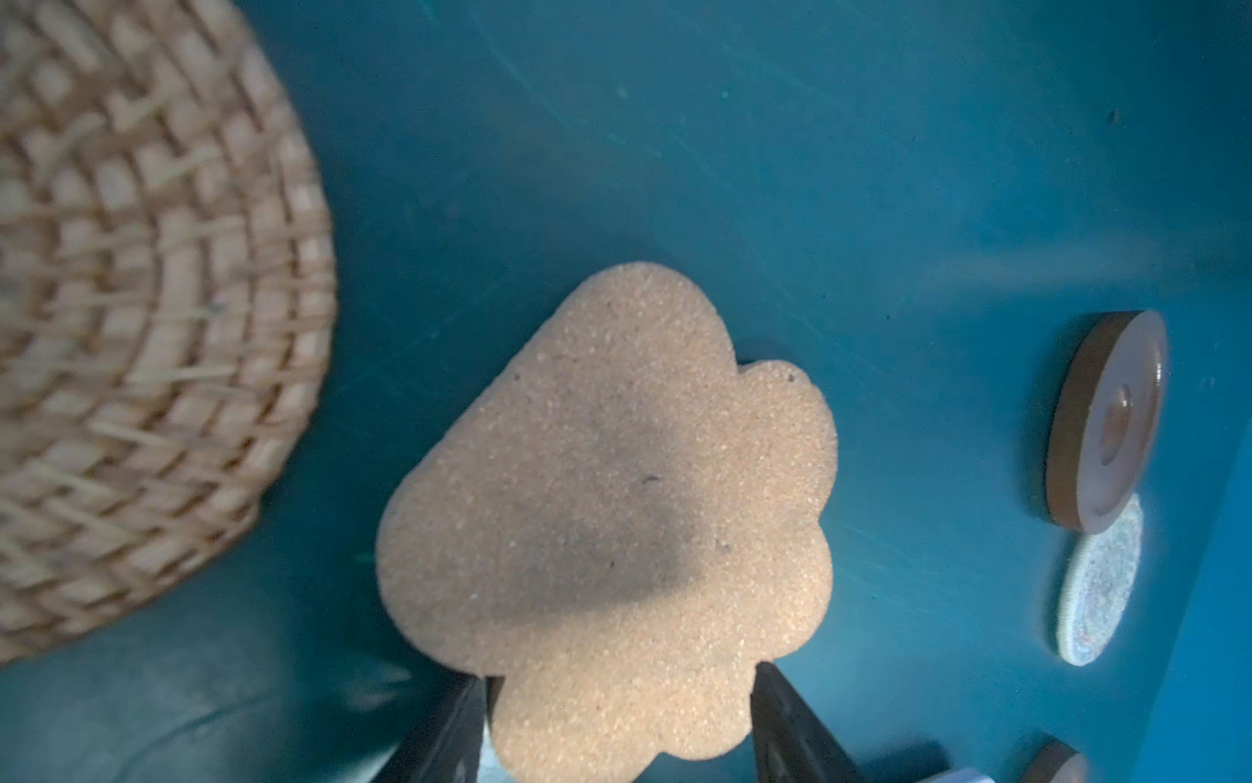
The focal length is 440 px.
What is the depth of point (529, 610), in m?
0.088
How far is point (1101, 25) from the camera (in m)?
0.166
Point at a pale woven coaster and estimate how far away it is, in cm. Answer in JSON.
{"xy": [1097, 589], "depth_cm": 26.0}
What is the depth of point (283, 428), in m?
0.069
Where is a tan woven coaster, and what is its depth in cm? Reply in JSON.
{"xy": [135, 340], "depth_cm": 6.0}
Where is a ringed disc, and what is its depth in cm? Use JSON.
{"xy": [1104, 419], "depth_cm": 21.2}
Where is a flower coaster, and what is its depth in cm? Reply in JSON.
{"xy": [610, 507], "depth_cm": 9.3}
